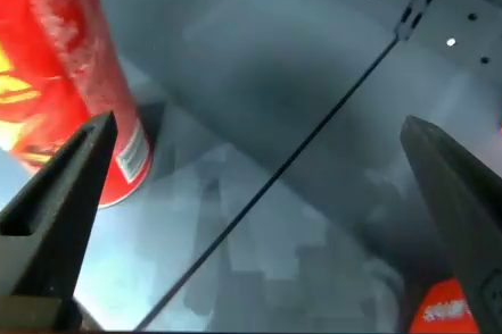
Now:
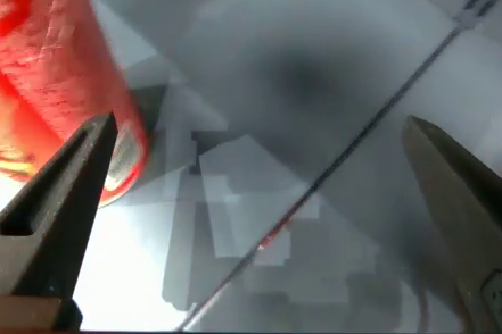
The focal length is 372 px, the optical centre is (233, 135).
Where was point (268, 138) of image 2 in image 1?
[246, 139]
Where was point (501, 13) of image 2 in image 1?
[428, 24]
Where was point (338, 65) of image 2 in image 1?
[300, 75]
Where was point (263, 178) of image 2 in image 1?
[244, 172]
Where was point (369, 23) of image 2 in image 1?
[324, 38]
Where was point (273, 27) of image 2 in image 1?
[244, 47]
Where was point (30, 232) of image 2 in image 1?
on the gripper
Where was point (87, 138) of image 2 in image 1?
on the gripper
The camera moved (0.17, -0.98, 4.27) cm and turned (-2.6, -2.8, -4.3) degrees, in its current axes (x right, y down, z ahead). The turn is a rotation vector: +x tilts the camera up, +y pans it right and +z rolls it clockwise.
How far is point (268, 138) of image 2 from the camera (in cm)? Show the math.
Same point in image 1: (246, 139)
Lens distortion: small
With the camera's turn undone = (246, 139) rotated by (2.6, 2.8, 4.3) degrees = (265, 124)
Disparity in y = 124 - 138 = -14 px
Pixels from centre = 124 - 135 = -11 px
Depth = (focal length * move down - pixels from centre * move ahead) / disparity = (372 * (-0.98) - (-11) * 4.27) / (-14) = (-364.56 - (-46.97)) / (-14) = -317.59 / (-14) = 22.7 cm
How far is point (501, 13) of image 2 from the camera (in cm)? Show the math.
Same point in image 1: (428, 24)
Lens distortion: too large to triangulate
Depth ~ 23.7 cm
